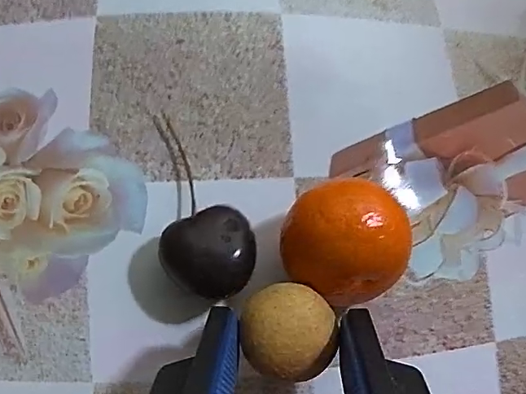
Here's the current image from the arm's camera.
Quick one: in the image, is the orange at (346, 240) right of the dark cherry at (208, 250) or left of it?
right

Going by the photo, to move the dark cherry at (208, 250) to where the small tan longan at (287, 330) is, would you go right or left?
right

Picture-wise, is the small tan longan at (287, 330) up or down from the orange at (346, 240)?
down

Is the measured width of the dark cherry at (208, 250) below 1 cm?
No.

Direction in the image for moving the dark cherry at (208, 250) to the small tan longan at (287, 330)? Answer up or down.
down

